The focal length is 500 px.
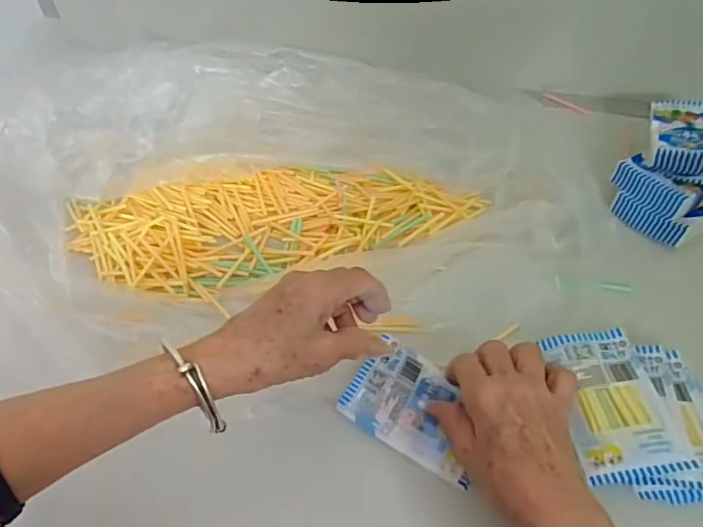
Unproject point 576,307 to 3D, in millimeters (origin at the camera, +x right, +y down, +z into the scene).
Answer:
(187, 37, 439)

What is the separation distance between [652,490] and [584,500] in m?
0.095

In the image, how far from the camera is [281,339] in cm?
27.6

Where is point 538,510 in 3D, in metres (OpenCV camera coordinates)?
(0.099, 0.133, 0.279)

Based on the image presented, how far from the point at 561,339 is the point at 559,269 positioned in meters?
0.068

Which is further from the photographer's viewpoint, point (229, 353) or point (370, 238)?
point (370, 238)

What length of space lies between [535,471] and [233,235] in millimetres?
324

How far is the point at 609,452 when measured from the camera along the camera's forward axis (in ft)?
1.143

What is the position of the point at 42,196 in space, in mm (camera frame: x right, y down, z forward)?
(-248, -54, 382)

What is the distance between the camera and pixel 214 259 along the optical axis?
456 millimetres

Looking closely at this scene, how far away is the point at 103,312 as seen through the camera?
38.5cm

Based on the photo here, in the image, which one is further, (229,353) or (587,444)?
(587,444)

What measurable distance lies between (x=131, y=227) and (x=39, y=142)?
11.4cm

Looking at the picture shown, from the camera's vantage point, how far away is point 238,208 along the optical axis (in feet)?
1.629

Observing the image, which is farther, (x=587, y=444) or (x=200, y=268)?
(x=200, y=268)

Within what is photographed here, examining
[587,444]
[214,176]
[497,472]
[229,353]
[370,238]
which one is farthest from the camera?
[214,176]

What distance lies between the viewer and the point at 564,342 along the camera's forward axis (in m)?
0.403

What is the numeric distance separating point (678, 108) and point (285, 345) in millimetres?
462

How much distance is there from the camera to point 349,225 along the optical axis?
476mm

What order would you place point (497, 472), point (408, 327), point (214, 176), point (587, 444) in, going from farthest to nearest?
point (214, 176), point (408, 327), point (587, 444), point (497, 472)

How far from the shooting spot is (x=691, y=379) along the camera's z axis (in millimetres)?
390

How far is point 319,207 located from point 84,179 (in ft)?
0.772

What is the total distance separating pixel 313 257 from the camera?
450mm
